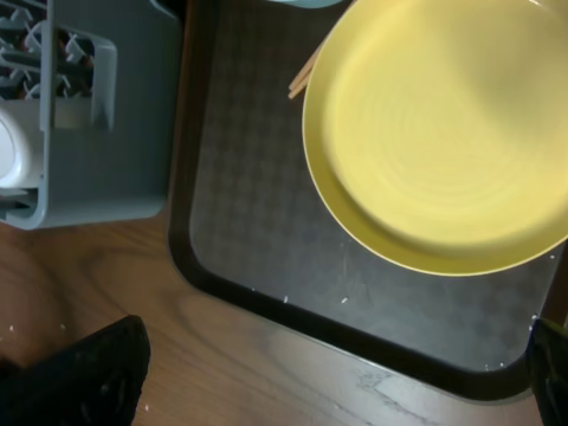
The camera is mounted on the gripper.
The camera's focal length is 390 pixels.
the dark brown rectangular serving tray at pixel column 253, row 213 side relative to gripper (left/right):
left
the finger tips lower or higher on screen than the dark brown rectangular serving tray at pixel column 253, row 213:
lower
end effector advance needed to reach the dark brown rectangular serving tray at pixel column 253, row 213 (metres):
0.20
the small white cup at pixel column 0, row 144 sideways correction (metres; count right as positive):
-0.22
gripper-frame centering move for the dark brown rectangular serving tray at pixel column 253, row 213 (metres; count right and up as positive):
(-0.06, -0.06)
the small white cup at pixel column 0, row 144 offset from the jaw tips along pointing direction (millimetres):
168
